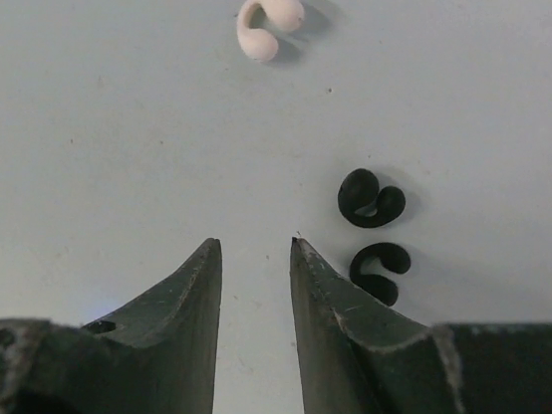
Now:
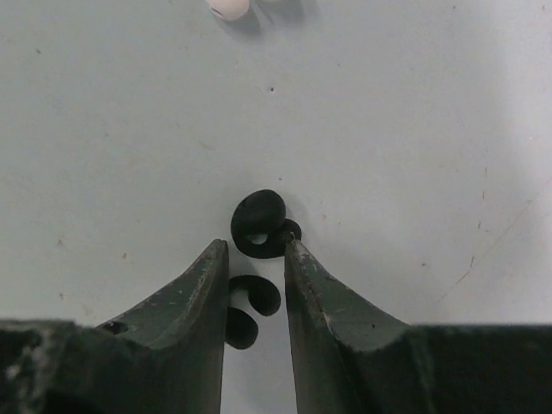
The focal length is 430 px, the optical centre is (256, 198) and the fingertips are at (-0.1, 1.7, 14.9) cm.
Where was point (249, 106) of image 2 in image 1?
[315, 111]
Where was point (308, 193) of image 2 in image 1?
[402, 158]
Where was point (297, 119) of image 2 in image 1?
[362, 103]
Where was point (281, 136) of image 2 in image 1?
[354, 122]
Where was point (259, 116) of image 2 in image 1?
[327, 115]
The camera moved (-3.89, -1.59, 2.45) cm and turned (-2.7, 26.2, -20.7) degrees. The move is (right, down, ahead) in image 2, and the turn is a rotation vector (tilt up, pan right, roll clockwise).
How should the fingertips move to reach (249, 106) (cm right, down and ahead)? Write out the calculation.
In image 1: (315, 111)
Lens distortion: small
Corrected for the turn = (315, 111) rotated by (2.7, -26.2, 20.7) degrees = (150, 78)
Disparity in x = 150 - 249 = -99 px
Pixels from centre = 150 - 256 = -106 px
Depth = (focal length × move right - pixels from centre × move ahead) / disparity = (430 × (-3.89) - (-106) × 2.45) / (-99) = (-1672.7 - (-259.7)) / (-99) = -1413 / (-99) = 14.3 cm
Right of the camera = (x - centre x) × depth / focal length = (249 - 256) × 14.3 / 430 = -0.2 cm
Down from the camera = (y - centre y) × depth / focal length = (106 - 198) × 14.3 / 430 = -3.1 cm
Offset = (right, down, depth) - fingertips = (-0.2, -3.1, 14.3) - (-0.1, 1.7, 14.9) = (-0.1, -4.8, -0.6) cm
If I closed now, would that point be between the fingertips? no
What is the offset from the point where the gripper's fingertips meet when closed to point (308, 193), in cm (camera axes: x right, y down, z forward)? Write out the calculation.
In image 1: (402, 158)
Lens distortion: small
Corrected for the turn = (402, 158) rotated by (2.7, -26.2, 20.7) degrees = (212, 157)
Disparity in x = 212 - 308 = -96 px
Pixels from centre = 212 - 256 = -44 px
Depth = (focal length × move right - pixels from centre × move ahead) / disparity = (430 × (-3.89) - (-44) × 2.45) / (-96) = (-1672.7 - (-107.8)) / (-96) = -1564.9 / (-96) = 16.3 cm
Right of the camera = (x - centre x) × depth / focal length = (308 - 256) × 16.3 / 430 = 2.0 cm
Down from the camera = (y - centre y) × depth / focal length = (193 - 198) × 16.3 / 430 = -0.2 cm
Offset = (right, down, depth) - fingertips = (2.0, -0.2, 16.3) - (-0.1, 1.7, 14.9) = (2.1, -1.9, 1.4) cm
If I closed now, would that point be between the fingertips? no
